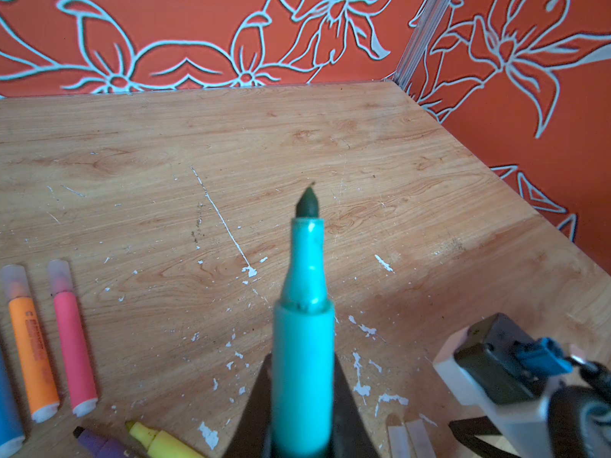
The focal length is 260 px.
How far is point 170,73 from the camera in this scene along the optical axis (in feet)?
1.49

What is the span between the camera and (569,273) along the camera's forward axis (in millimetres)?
425

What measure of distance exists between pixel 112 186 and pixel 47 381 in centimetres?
20.4

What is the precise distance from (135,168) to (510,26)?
2.417 ft

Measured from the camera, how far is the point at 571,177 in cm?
51.6

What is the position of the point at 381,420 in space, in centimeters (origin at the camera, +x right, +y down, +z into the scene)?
(6.9, 16.5, 24.7)

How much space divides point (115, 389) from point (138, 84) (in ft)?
1.50

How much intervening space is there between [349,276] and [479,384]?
18.5cm

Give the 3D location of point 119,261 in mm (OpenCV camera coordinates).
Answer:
(-197, 31, 264)

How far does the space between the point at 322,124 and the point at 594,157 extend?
1.620 feet

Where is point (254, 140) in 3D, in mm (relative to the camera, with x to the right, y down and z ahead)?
(-86, -139, 422)

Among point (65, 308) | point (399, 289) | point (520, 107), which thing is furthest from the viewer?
point (520, 107)

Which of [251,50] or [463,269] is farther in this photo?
[251,50]

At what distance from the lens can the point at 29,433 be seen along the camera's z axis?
0.18m

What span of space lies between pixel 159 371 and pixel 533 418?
0.833ft

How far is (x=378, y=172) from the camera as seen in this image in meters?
0.45

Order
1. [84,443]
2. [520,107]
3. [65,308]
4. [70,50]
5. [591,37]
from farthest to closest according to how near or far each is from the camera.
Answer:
[520,107] > [591,37] > [70,50] > [65,308] > [84,443]

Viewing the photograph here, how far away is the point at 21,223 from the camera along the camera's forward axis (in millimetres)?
260

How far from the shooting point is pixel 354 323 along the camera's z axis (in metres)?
0.29

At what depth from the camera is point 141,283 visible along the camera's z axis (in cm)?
25.7

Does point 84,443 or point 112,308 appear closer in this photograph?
point 84,443

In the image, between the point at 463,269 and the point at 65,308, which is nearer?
the point at 65,308

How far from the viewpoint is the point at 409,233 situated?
15.34 inches
